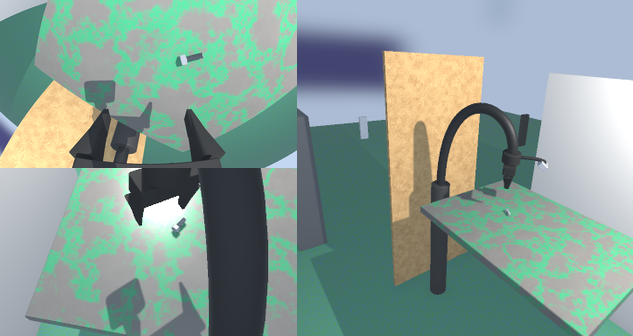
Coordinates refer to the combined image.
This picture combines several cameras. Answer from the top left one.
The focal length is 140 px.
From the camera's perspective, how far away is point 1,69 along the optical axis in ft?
4.131

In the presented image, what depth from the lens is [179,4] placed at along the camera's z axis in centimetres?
17.0

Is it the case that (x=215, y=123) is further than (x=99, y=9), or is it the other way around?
(x=215, y=123)

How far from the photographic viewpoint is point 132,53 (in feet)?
0.750

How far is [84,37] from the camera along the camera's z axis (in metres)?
0.218

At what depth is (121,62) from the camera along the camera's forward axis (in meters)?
0.242

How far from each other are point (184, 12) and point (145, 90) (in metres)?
0.163

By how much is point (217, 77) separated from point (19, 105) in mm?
2933

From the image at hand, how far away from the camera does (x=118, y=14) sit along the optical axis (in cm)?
18.9

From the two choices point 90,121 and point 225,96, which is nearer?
point 225,96

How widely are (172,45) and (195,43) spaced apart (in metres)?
0.036

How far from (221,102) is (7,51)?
6.703 feet

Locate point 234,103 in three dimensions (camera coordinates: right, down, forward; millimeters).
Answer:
(192, 44, 271)

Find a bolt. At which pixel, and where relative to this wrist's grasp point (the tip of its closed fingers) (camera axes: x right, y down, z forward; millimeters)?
(190, 58), offset (67, -74, 60)

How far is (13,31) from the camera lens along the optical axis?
870 millimetres

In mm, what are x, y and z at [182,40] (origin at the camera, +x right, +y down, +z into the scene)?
(52, -67, 204)

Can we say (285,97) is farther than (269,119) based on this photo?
No

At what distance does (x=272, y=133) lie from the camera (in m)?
1.386
